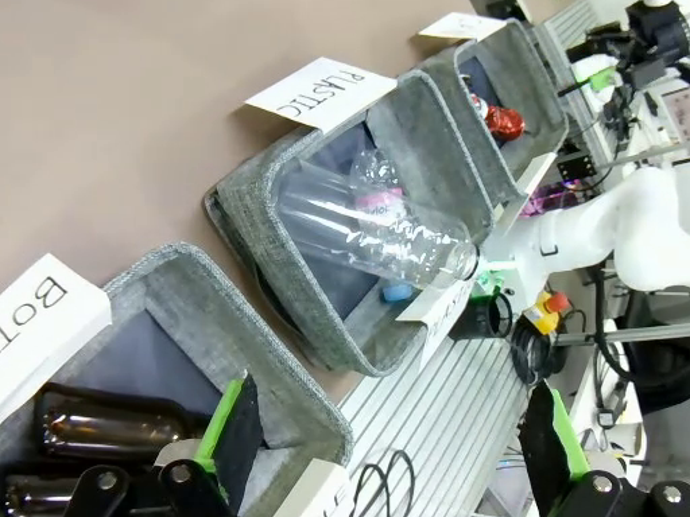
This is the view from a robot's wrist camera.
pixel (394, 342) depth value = 48.6cm
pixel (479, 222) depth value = 59.9cm
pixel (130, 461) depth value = 31.4cm
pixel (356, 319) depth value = 52.4cm
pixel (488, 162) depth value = 62.2cm
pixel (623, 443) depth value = 99.1cm
